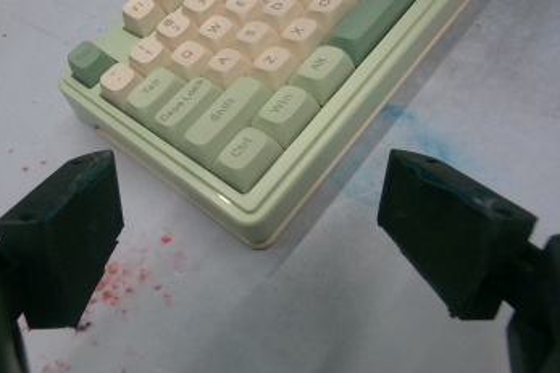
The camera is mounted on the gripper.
Is the Ctrl key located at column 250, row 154 narrow enough for the jaws at an opening of 30 millimetres?
A: Yes B: No
A
with the Ctrl key as reference, is the keyboard located at column 236, row 89 up or down in the image
A: up B: down
A
